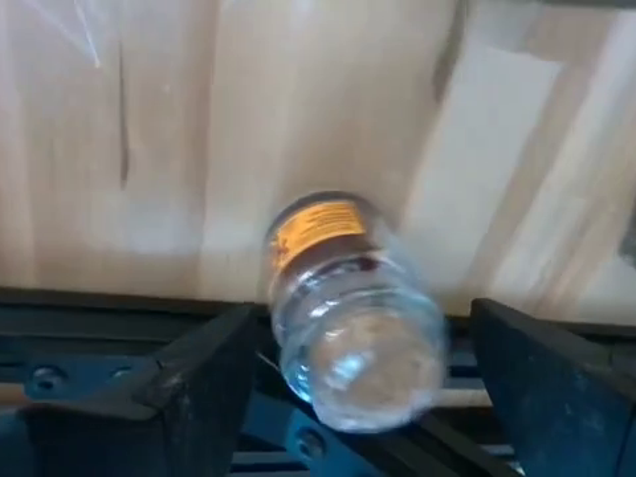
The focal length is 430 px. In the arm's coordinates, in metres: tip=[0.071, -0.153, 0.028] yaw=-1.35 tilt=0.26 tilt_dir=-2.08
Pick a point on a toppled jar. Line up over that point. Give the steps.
Toppled jar: pixel (358, 318)
Spot straight below the gripper: (360, 316)
Gap right in the picture ≈ -0.004 m
Gap up in the picture ≈ 0.007 m
Picture right, in the arm's axes = (cos(yaw), sin(yaw)) = (cos(-1.35), sin(-1.35)) = (0.219, -0.976)
Picture up, in the arm's axes = (-sin(yaw), cos(yaw)) = (0.976, 0.219)
Move = gap right × picture right + gap up × picture up = -0.004 × (0.219, -0.976) + 0.007 × (0.976, 0.219) = (0.006, 0.005) m
Target = tip + move = (0.071, -0.153) + (0.006, 0.005) = (0.077, -0.148) m
Distance to move = √(0.006² + 0.005²) = 0.008 m
Already lined up (within 0.02 m)? 0.008 < 0.02, so yes
